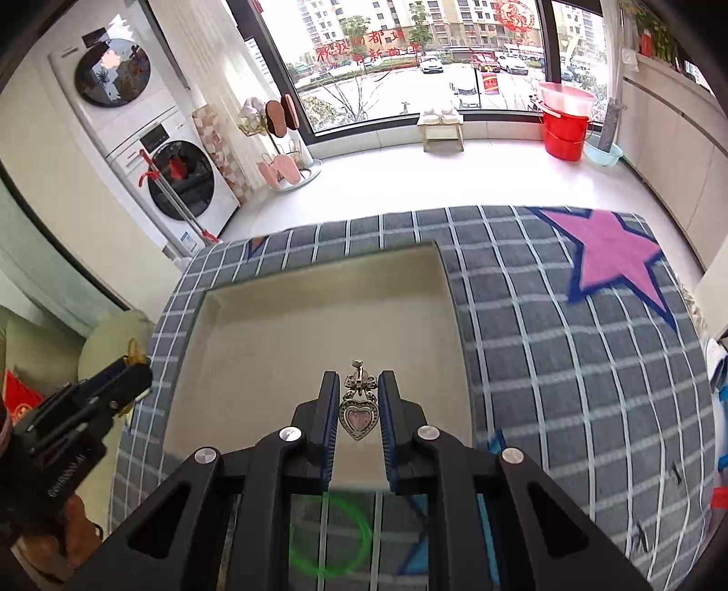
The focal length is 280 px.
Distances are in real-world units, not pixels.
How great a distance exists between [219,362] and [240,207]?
5.751ft

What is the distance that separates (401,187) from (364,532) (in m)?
1.427

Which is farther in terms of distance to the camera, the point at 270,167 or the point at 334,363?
the point at 270,167

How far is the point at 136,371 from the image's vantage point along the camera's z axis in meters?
0.137

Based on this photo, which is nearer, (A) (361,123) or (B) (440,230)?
(B) (440,230)

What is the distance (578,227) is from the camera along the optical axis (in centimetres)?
25.1

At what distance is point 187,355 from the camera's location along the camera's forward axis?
282 mm

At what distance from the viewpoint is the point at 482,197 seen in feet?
3.730

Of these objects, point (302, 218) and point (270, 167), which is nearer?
point (302, 218)

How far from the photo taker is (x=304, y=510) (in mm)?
184

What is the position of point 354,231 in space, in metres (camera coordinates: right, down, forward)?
(-0.003, -0.101, 0.348)

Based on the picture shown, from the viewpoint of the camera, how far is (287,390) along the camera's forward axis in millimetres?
249

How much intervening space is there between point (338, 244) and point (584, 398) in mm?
317

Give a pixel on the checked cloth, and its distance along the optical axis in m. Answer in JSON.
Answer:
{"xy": [546, 364], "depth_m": 0.193}

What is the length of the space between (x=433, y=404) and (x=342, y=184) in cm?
151.9

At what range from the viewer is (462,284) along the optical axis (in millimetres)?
261

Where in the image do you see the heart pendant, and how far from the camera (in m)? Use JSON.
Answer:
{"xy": [358, 416], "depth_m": 0.120}

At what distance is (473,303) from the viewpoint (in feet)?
0.811

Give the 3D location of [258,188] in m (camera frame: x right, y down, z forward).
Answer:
(-0.702, -0.876, 1.782)
